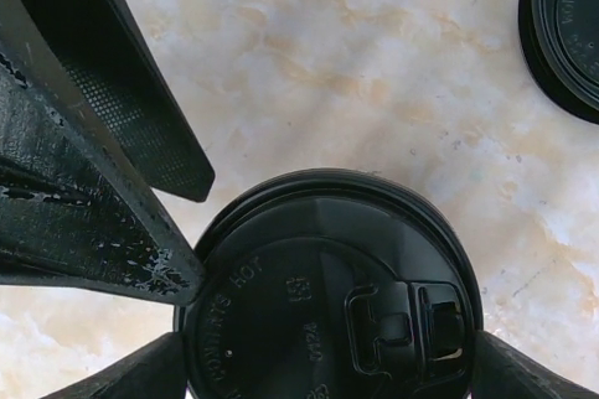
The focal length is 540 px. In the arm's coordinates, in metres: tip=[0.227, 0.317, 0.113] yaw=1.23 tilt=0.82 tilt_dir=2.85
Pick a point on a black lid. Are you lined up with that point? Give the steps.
Black lid: at (331, 321)
Where the gripper would land if lowered straight down: (327, 342)
Gap right in the picture ≈ 0.002 m
Gap up in the picture ≈ 0.007 m
Picture right, in the arm's axes = (cos(yaw), sin(yaw)) = (cos(1.23), sin(1.23)) = (0.334, 0.942)
Picture up, in the arm's axes = (-sin(yaw), cos(yaw)) = (-0.942, 0.334)
Move = gap right × picture right + gap up × picture up = 0.002 × (0.334, 0.942) + 0.007 × (-0.942, 0.334) = (-0.006, 0.004) m
Goal = tip + move = (0.227, 0.317) + (-0.006, 0.004) = (0.221, 0.321) m
Length of the move = √((-0.006)² + 0.004²) = 0.007 m
Lined up (within 0.02 m)? 0.007 < 0.02, so yes
